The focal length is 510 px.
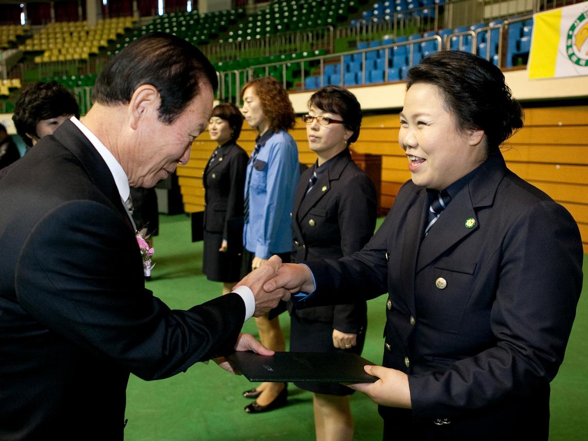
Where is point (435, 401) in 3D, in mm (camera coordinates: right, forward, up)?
(332, 1212, -425)

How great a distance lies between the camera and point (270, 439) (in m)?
2.62

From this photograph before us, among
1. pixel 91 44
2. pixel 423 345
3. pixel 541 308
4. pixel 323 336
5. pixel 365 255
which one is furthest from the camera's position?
pixel 91 44

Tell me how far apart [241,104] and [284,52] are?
4.40m

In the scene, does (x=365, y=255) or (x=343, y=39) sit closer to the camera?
(x=365, y=255)

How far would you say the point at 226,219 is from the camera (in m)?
3.97

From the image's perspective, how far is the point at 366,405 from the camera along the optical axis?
118 inches

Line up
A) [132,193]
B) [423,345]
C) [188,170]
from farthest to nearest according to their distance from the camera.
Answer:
[188,170] → [132,193] → [423,345]

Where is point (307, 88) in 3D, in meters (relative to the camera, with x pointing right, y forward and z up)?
(0.29, 10.98, 2.83)

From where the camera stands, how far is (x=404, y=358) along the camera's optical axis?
1.46 meters

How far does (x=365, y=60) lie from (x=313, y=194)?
8908 mm

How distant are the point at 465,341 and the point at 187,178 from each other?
10.3m

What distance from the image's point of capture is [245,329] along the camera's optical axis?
420cm

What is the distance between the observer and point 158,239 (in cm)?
808

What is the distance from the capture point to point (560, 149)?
715cm

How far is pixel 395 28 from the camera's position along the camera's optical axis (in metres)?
10.8

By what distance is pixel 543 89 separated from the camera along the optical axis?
651 cm

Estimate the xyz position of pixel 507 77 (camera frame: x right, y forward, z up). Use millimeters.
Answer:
(2815, 6841, 1890)

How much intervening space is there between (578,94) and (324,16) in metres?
9.85

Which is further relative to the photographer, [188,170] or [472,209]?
[188,170]

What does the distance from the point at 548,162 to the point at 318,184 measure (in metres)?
6.01

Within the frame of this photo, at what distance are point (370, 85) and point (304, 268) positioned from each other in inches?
302

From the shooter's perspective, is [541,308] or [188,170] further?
[188,170]
